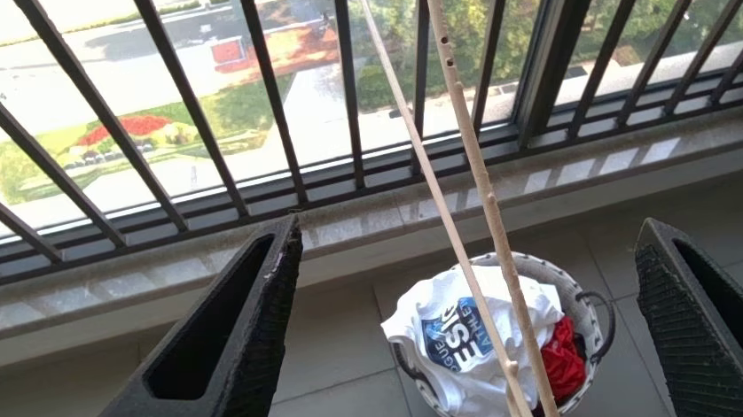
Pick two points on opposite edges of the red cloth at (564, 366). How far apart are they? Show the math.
True size ~ 12.5 cm
Edge pixels: (554, 327), (572, 393)
Size in the image = sqrt((572 - 554)**2 + (393 - 327)**2) = 68 px
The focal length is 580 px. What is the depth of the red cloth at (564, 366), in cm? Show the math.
Distance from the camera = focal length * true size / size in the image = 580 * 12.5 / 68 = 106.6 cm
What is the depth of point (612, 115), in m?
1.349
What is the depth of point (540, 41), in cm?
108.2
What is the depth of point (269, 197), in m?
1.223
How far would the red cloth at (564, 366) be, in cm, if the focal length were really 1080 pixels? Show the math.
Distance from the camera = focal length * true size / size in the image = 1080 * 12.5 / 68 = 198.5 cm
